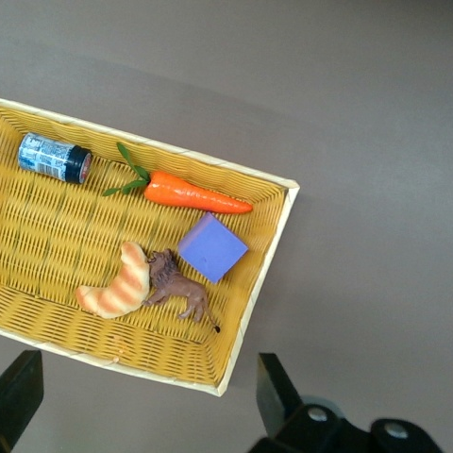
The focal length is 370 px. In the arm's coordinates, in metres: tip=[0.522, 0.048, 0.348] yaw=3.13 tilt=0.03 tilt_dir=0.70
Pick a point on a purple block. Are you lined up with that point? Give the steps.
Purple block: pixel (211, 249)
Going straight down, the gripper lands at: (173, 237)
Gap right in the image ≈ 0.048 m
Gap up in the image ≈ -0.006 m
Image right, in the arm's axes = (cos(yaw), sin(yaw)) = (cos(3.13), sin(3.13)) = (-1.000, 0.012)
Image up, in the arm's axes = (-sin(yaw), cos(yaw)) = (-0.012, -1.000)
Move = gap right × image right + gap up × image up = 0.048 × (-1.000, 0.012) + (-0.006) × (-0.012, -1.000) = (-0.048, 0.007) m
New position = tip + move = (0.522, 0.048) + (-0.048, 0.007) = (0.474, 0.055) m
Distance to move = √((-0.048)² + 0.007²) = 0.049 m
Lined up (within 0.02 m)? 0.049 ≥ 0.02, so no
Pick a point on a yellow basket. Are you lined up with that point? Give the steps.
Yellow basket: pixel (36, 236)
Going straight down, the gripper lands at: (173, 237)
Gap right in the image ≈ -0.193 m
Gap up in the image ≈ 0.004 m
Image right, in the arm's axes = (cos(yaw), sin(yaw)) = (cos(3.13), sin(3.13)) = (-1.000, 0.012)
Image up, in the arm's axes = (-sin(yaw), cos(yaw)) = (-0.012, -1.000)
Move = gap right × image right + gap up × image up = -0.193 × (-1.000, 0.012) + 0.004 × (-0.012, -1.000) = (0.193, -0.006) m
New position = tip + move = (0.522, 0.048) + (0.193, -0.006) = (0.715, 0.042) m
Distance to move = √(0.193² + (-0.006)²) = 0.193 m
Lined up (within 0.02 m)? 0.193 ≥ 0.02, so no
